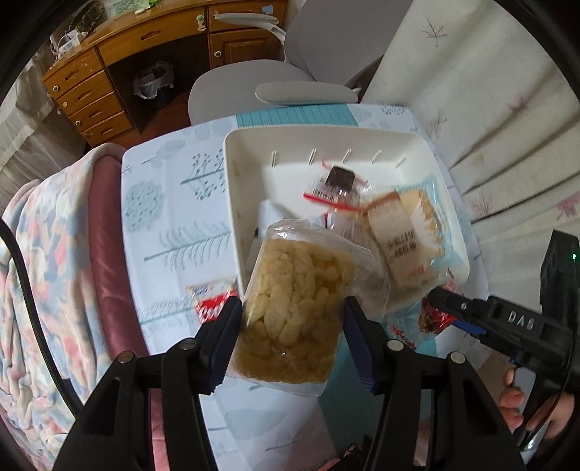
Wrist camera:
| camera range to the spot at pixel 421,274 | 253 millimetres. |
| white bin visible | Yes. |
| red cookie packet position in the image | 210,303 |
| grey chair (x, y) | 268,84 |
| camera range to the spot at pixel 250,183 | 317 millimetres. |
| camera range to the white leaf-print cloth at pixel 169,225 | 289 millimetres. |
